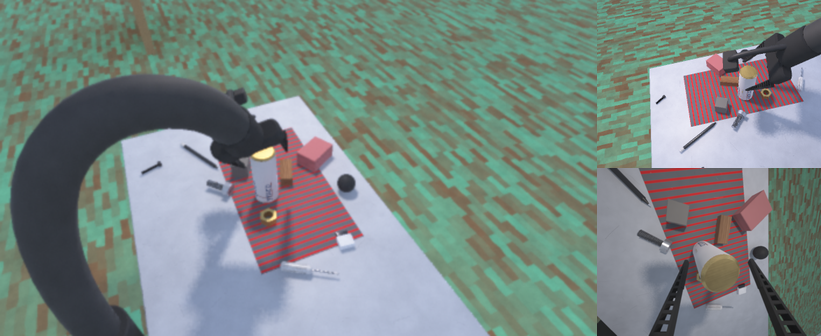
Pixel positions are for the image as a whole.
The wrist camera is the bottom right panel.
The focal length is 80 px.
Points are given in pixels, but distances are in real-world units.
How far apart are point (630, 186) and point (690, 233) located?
133 mm

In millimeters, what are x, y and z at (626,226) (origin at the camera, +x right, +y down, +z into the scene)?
(-172, -54, 166)

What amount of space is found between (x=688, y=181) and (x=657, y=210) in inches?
3.64

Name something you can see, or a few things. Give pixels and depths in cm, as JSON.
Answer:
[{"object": "cube", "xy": [677, 212], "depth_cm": 15.1}, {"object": "bolt", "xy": [655, 240], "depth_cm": 16.8}, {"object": "block", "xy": [723, 229], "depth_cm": 19.7}, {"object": "plug", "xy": [741, 289], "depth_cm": 28.6}, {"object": "can", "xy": [715, 267], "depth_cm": 9.2}, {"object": "ball", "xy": [760, 252], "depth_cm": 23.5}]

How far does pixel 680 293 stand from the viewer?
94 mm

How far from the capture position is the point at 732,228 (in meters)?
0.23

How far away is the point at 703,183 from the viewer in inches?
7.21

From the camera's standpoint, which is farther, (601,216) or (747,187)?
(747,187)

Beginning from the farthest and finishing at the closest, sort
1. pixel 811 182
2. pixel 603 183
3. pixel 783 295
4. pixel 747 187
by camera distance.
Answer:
pixel 783 295
pixel 811 182
pixel 747 187
pixel 603 183

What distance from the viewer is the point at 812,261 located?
1603mm

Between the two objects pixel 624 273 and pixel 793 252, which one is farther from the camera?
pixel 793 252

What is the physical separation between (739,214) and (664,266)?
227mm

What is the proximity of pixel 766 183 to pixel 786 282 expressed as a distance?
80.71 inches

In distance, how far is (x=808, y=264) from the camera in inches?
62.95

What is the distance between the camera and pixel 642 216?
0.17m

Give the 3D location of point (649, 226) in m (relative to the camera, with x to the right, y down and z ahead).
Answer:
(-0.131, -0.055, 0.178)

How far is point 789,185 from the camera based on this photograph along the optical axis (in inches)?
40.38

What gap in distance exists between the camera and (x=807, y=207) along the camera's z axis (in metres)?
1.21
